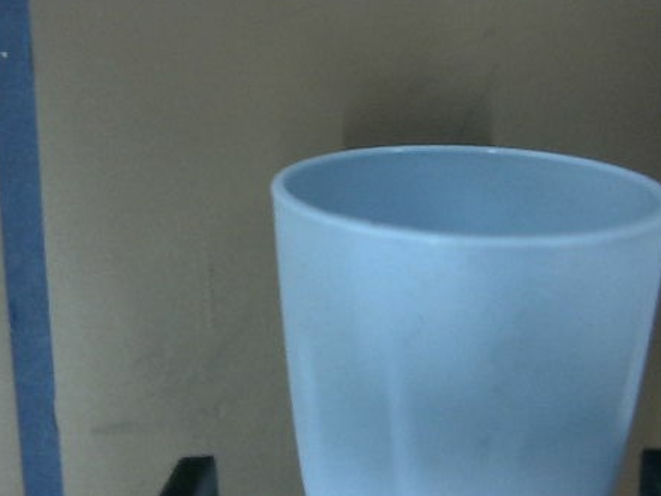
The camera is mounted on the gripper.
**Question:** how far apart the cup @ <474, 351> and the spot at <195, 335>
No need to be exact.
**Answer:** About 9cm apart.

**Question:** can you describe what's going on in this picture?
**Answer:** a plain light blue cup sits on a dull brownish surface, with its open top facing up. a dark blue strip runs down the left side. small dark tips, probably the gripper's fingers, poke in at the bottom left and bottom right.

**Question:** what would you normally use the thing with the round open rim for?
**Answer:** it's normally used for holding a drink.

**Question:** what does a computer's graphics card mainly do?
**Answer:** renders images for the display

